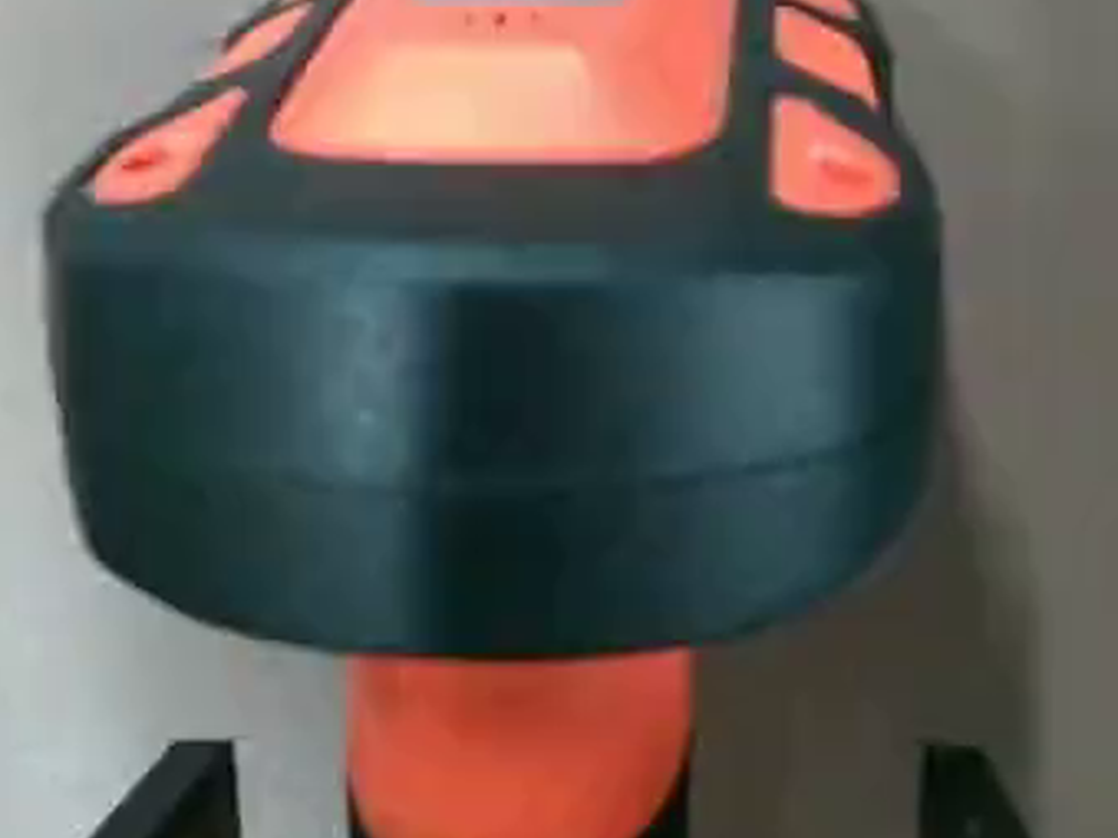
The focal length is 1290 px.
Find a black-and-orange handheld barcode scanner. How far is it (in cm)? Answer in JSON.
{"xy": [493, 331], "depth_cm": 8.1}
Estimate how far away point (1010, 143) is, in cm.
16.9
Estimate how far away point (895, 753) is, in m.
0.179
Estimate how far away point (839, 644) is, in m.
0.178
